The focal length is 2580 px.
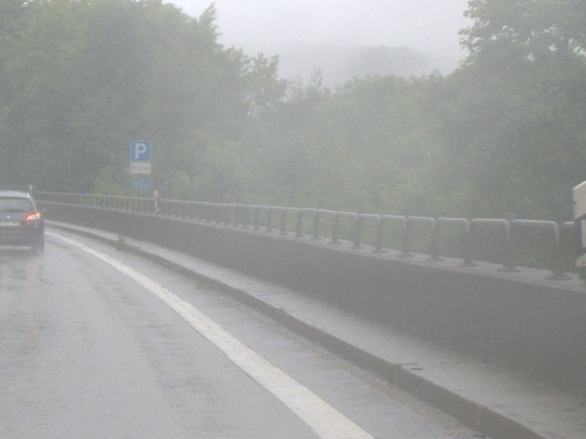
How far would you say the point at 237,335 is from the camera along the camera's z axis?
89.8 ft

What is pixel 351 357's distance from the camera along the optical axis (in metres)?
24.0

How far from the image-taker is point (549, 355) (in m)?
17.0

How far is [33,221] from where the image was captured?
60.7 meters

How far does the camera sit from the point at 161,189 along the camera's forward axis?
73.6m

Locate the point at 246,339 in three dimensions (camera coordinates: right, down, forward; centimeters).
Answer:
(-47, 124, 2668)

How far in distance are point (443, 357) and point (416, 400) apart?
2423 millimetres

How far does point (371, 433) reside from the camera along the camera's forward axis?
16282 mm

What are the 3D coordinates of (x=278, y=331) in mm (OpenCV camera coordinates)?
(-151, 1198, 27831)

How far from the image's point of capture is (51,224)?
6079 cm

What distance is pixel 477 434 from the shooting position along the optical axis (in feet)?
53.5

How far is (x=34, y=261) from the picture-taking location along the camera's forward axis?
60.5 meters

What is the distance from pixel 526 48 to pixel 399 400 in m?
44.7

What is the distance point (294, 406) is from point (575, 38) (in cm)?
4627

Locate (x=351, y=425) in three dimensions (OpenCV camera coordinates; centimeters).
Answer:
(38, 133, 1681)

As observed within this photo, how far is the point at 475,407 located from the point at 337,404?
175cm
